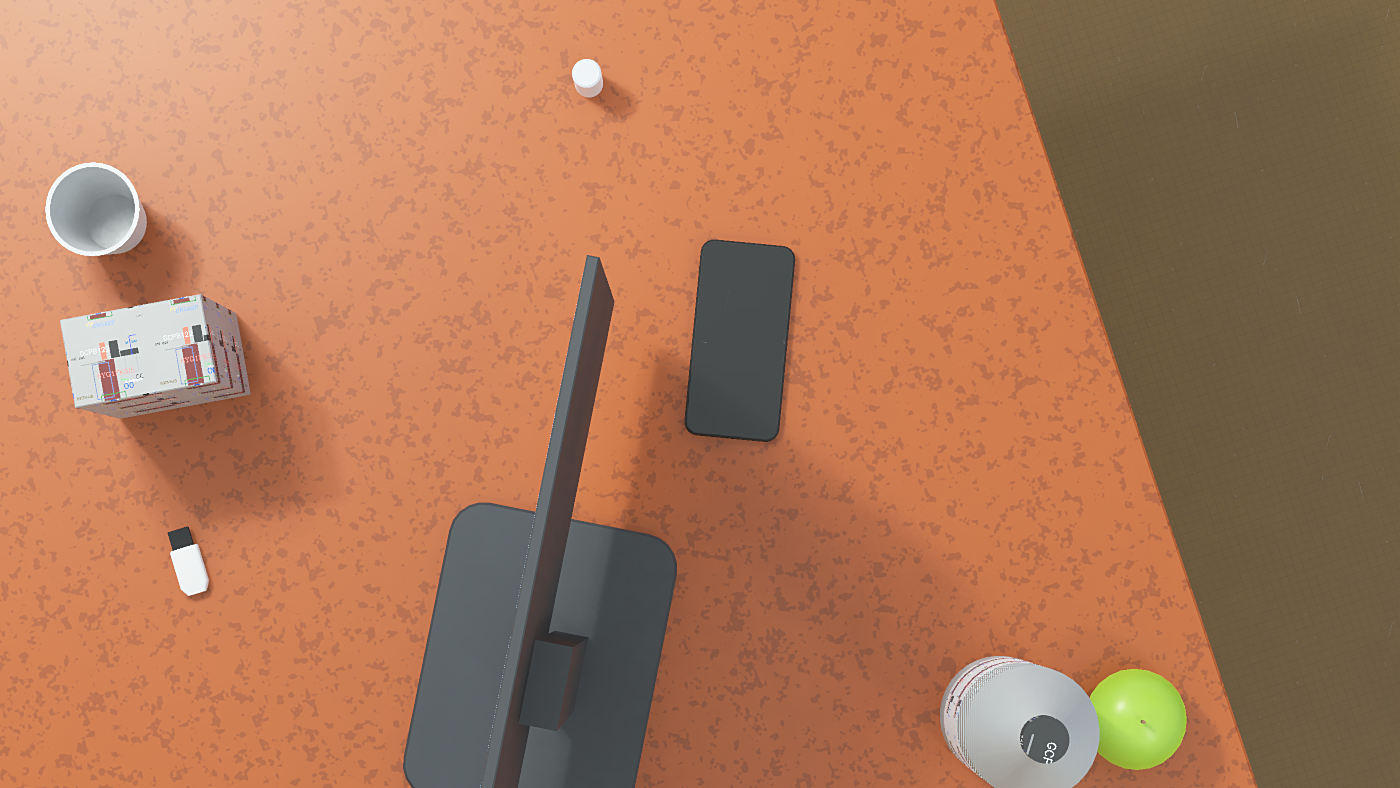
The bottle at pixel 1019,724 and the spot at pixel 398,139 are 0.66 m apart.
Measured from the camera, the bottle at pixel 1019,724 is 2.03 m away.
Between the cylinder at pixel 587,78 and the spot at pixel 1056,785, the distance is 0.62 m.
In this image, the depth of the cup at pixel 95,211 is roughly 2.33 m.
The image puts the cylinder at pixel 587,78 at a depth of 2.29 m.
